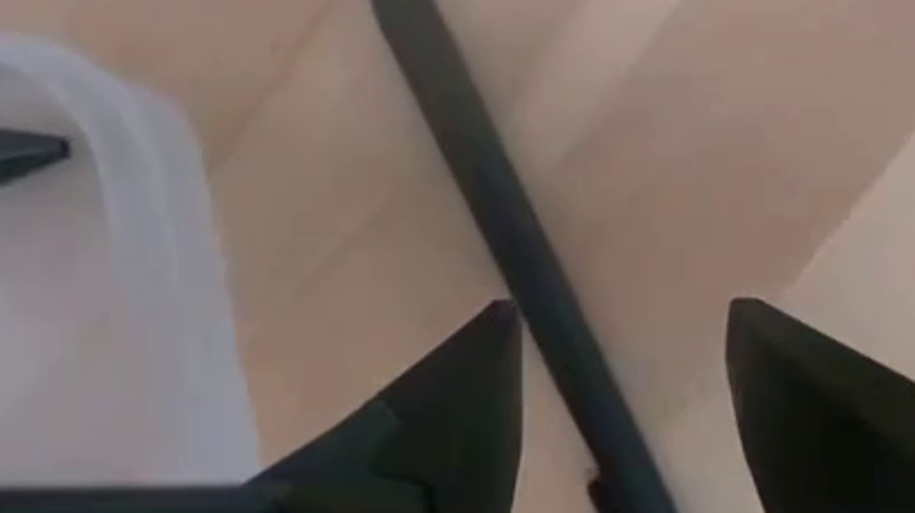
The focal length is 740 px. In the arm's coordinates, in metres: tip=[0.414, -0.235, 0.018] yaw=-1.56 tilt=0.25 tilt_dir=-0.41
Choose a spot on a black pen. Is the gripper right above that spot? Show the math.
Black pen: at (502, 246)
Going straight down, the gripper lands at: (593, 310)
Offset right in the picture ~ -0.016 m
Offset up in the picture ~ 0.012 m
Picture right, in the arm's axes = (cos(yaw), sin(yaw)) = (cos(-1.56), sin(-1.56)) = (0.011, -1.000)
Picture up, in the arm's axes = (-sin(yaw), cos(yaw)) = (1.000, 0.011)
Move = offset right * picture right + offset up * picture up = -0.016 * (0.011, -1.000) + 0.012 * (1.000, 0.011) = (0.012, 0.016) m
Target = tip + move = (0.414, -0.235) + (0.012, 0.016) = (0.426, -0.219) m
Length of the move = sqrt(0.012**2 + 0.016**2) = 0.02000 m
Lined up (within 0.02 m)? 0.02000 >= 0.02, so no
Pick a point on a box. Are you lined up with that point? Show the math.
Box: at (26, 246)
Going straight down, the gripper lands at: (593, 310)
Offset right in the picture ~ -0.092 m
Offset up in the picture ~ 0.013 m
Picture right, in the arm's axes = (cos(yaw), sin(yaw)) = (cos(-1.56), sin(-1.56)) = (0.011, -1.000)
Picture up, in the arm's axes = (-sin(yaw), cos(yaw)) = (1.000, 0.011)
Move = offset right * picture right + offset up * picture up = -0.092 * (0.011, -1.000) + 0.013 * (1.000, 0.011) = (0.012, 0.092) m
Target = tip + move = (0.414, -0.235) + (0.012, 0.092) = (0.426, -0.143) m
Length of the move = sqrt(0.012**2 + 0.092**2) = 0.093 m
Lined up (within 0.02 m)? 0.093 >= 0.02, so no
